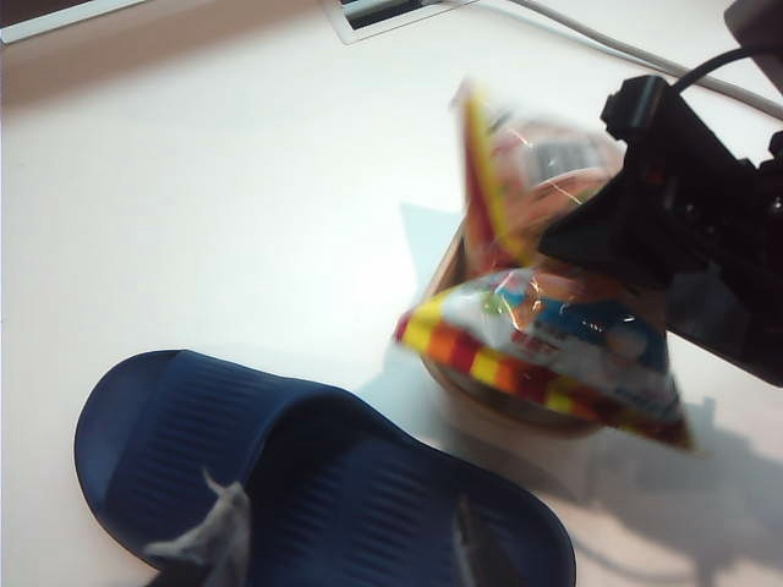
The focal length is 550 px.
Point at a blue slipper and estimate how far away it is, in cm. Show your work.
Location: (307, 478)
Opposite edges: (76, 468), (478, 468)
Size in pixels = 478 − 76 = 402 px
Real size ≈ 21.8 cm
Distance from the camera = focal length × real size / size in pixels = 550 × 21.8 / 402 = 29.8 cm
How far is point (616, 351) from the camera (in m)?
0.238
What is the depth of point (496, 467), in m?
0.312
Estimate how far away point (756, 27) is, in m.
0.204
